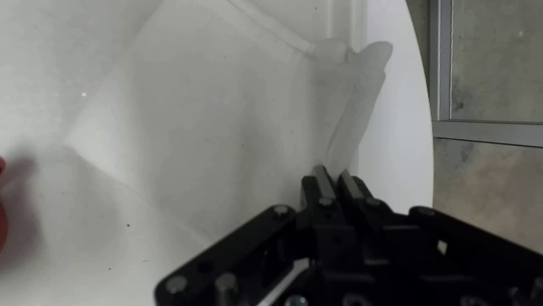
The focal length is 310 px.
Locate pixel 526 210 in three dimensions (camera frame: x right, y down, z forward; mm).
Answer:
(1361, 302, 1668)

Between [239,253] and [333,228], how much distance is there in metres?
0.032

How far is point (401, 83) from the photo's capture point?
0.290 metres

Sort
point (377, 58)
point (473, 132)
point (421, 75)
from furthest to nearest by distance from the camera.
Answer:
1. point (473, 132)
2. point (421, 75)
3. point (377, 58)

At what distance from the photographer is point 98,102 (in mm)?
224

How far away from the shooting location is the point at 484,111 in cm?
146.9

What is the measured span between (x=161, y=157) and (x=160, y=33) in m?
0.092

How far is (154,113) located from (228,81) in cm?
6.1

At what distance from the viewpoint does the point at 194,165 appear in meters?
0.247

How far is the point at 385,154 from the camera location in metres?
0.296

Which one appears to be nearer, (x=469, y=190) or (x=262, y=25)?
(x=262, y=25)

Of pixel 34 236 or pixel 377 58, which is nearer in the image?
pixel 377 58

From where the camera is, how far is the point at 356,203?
0.130m

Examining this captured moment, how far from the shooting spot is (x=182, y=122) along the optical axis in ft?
0.786

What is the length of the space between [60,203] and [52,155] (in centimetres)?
3.5

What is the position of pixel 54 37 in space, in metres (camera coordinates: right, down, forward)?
(-0.148, -0.079, 0.211)

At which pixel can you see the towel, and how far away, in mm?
(220,110), 246 mm

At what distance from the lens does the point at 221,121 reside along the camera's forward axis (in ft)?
0.810
